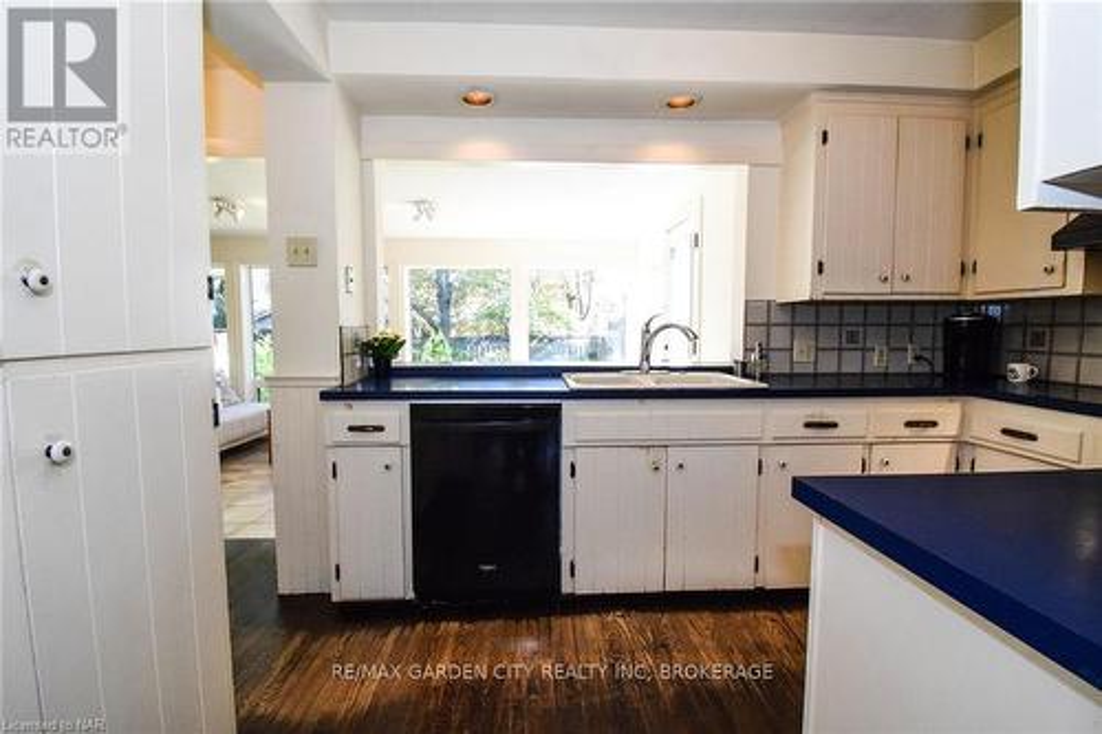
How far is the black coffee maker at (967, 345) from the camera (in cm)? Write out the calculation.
Endpoints: (970, 313), (970, 385)
True size ≈ 33.9 cm
Size in pixels = 385 - 313 = 72 px
Focal length ≈ 520 px
Depth = focal length · true size / size in pixels = 520 · 33.9 / 72 = 244.8 cm
